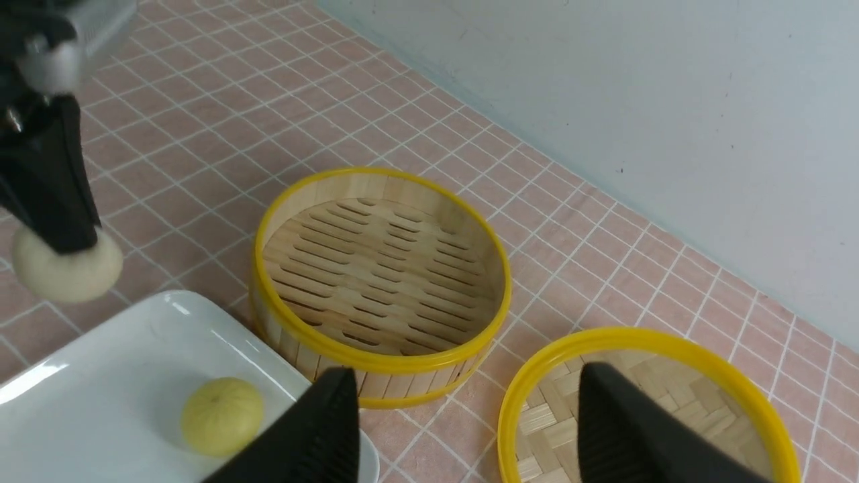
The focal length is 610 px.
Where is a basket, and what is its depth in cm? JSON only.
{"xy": [375, 361], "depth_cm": 45.0}
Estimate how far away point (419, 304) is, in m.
0.54
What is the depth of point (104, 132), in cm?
62.5
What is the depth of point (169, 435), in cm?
43.5
